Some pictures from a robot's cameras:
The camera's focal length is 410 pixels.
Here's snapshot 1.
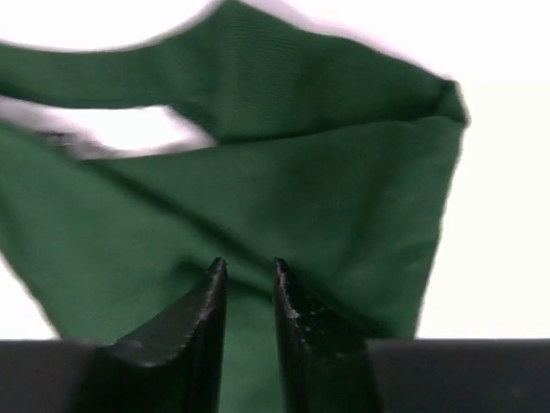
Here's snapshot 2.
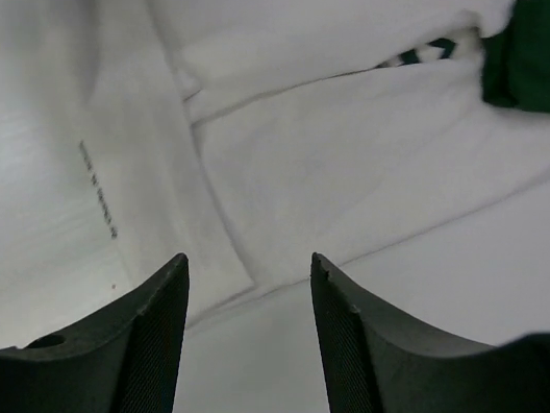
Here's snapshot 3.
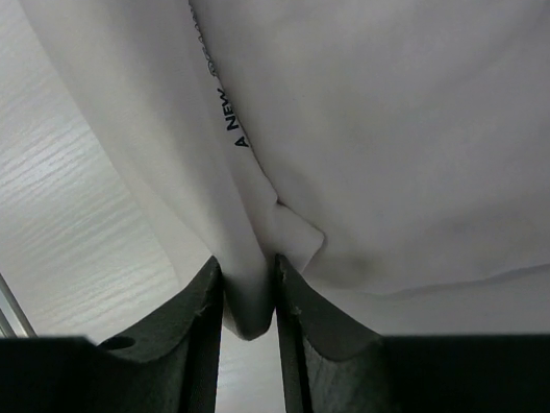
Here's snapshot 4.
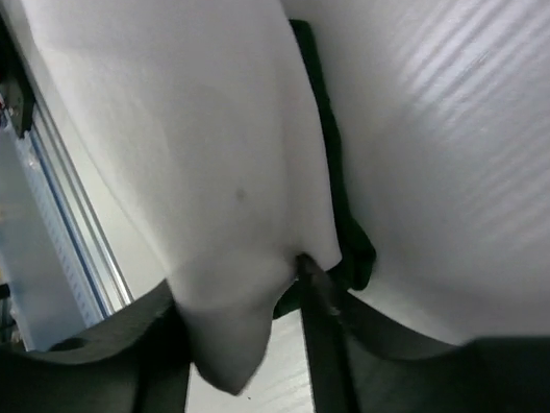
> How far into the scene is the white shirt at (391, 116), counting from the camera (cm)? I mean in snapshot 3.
~14.0 centimeters
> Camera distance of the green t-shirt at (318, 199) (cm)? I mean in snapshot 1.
~17.0 centimeters
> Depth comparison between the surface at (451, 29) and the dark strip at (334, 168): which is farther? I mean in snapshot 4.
The dark strip at (334, 168)
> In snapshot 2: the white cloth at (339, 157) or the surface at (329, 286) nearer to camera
The surface at (329, 286)
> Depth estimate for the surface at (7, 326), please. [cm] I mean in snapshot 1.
~25.5 centimeters
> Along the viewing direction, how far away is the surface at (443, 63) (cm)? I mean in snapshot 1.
~14.5 centimeters
